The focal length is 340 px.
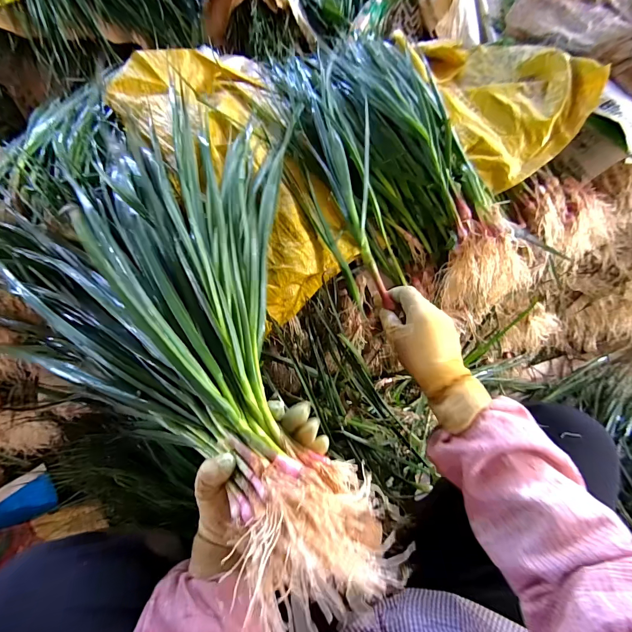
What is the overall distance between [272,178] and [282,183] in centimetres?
1.9

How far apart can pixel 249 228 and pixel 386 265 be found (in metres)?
0.219

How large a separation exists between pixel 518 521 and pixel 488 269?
305 mm

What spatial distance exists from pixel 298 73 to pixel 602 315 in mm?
775

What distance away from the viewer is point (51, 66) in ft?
2.297

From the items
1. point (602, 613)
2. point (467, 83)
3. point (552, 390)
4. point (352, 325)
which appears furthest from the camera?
point (552, 390)

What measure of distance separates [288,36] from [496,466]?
957mm

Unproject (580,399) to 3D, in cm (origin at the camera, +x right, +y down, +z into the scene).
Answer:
(59.6, 18.7, 77.0)

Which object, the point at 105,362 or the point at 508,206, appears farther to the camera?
the point at 508,206

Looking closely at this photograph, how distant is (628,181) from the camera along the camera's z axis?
568mm

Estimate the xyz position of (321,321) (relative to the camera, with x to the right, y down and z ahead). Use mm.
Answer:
(9, 9, 532)

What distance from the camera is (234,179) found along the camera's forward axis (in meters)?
0.431

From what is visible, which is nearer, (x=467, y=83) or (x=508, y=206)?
(x=508, y=206)

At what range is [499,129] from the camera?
1.875 feet

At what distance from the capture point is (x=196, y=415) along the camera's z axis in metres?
0.329

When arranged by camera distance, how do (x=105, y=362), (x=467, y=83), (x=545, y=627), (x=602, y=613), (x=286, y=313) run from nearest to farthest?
(x=602, y=613) < (x=545, y=627) < (x=105, y=362) < (x=286, y=313) < (x=467, y=83)

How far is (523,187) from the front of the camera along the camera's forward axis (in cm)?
55.0

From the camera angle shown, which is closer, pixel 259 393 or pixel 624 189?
pixel 259 393

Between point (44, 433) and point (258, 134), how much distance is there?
0.652 metres

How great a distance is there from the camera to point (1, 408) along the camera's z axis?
57.1 cm

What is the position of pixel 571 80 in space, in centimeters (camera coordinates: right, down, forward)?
(42.4, -39.0, 56.7)

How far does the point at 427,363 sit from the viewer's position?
14.14 inches

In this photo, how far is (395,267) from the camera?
0.515m
